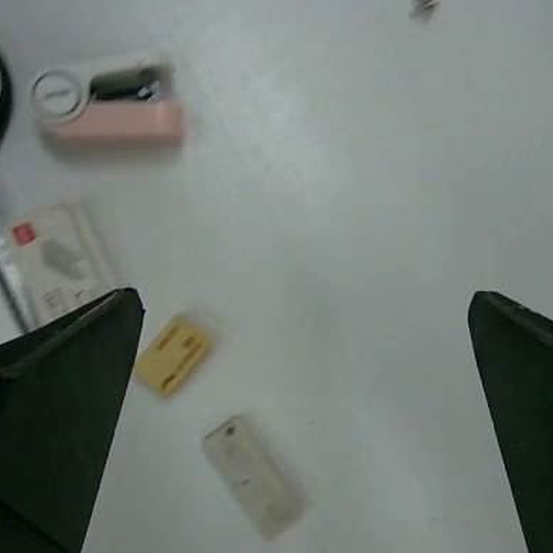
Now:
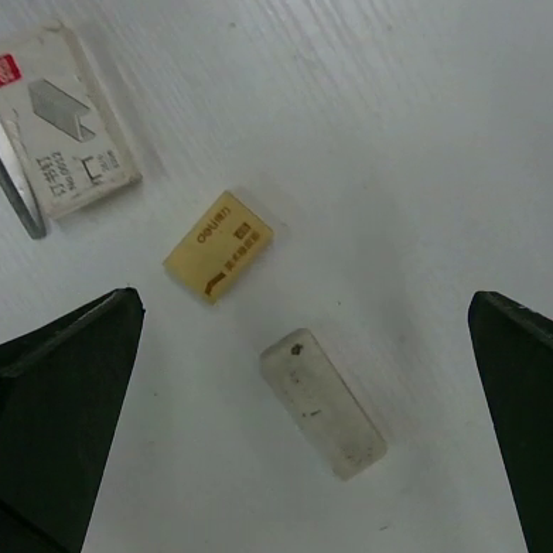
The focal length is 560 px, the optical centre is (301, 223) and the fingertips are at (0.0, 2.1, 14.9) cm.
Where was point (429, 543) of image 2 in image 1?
out of view
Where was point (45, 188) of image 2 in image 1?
[47, 315]
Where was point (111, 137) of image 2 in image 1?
[96, 277]
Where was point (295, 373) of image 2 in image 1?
[229, 450]
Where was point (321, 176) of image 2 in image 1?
[247, 300]
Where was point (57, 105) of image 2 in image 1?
[59, 256]
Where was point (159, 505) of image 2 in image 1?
out of view
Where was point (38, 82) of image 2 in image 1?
[47, 241]
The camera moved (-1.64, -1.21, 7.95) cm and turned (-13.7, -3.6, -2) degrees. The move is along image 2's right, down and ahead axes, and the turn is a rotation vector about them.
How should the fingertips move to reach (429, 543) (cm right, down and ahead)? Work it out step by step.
Same point in image 1: out of view, so can't triangulate
Depth by eye ~ 21.4 cm
Right of the camera ~ 4.9 cm
Down from the camera ~ 12.4 cm
Offset = (right, down, depth) - fingertips = (4.9, 12.4, 21.4) - (0.0, 2.1, 14.9) = (4.9, 10.3, 6.5) cm
Between the fingers? no
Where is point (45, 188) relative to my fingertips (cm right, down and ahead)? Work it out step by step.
Same point in image 1: (47, 315)
Lens distortion: small
Without the rotation = (47, 315) rotated by (13.7, 3.6, 2) degrees = (90, 172)
Parallax in x = 90 - 45 = 45 px
Pixels from centre = 90 - 301 = -211 px
Depth = (focal length * move right - pixels from centre * move ahead) / parallax = (560 * (-1.64) - (-211) * 7.95) / 45 = (-918.4 - (-1677.45)) / 45 = 759.05 / 45 = 16.9 cm
Right of the camera = (x - centre x) * depth / focal length = (45 - 301) * 16.9 / 560 = -7.7 cm
Down from the camera = (y - centre y) * depth / focal length = (188 - 223) * 16.9 / 560 = -1.1 cm
Offset = (right, down, depth) - fingertips = (-7.7, -1.1, 16.9) - (0.0, 2.1, 14.9) = (-7.7, -3.2, 2.0) cm
Between the fingers? no
